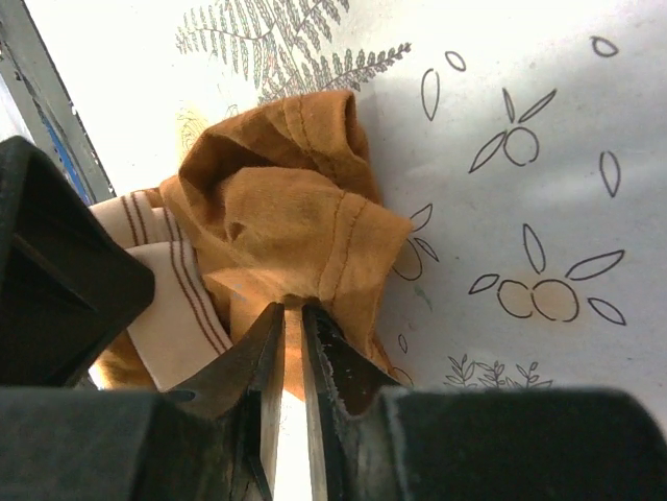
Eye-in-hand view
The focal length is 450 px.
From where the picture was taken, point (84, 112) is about 9.5 inches away.
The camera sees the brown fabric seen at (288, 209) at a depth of 4.8 inches.
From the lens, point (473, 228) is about 3.9 inches away.
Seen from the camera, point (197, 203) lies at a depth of 5.8 inches.
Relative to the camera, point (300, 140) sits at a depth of 4.6 inches.
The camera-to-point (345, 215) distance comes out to 4.5 inches.
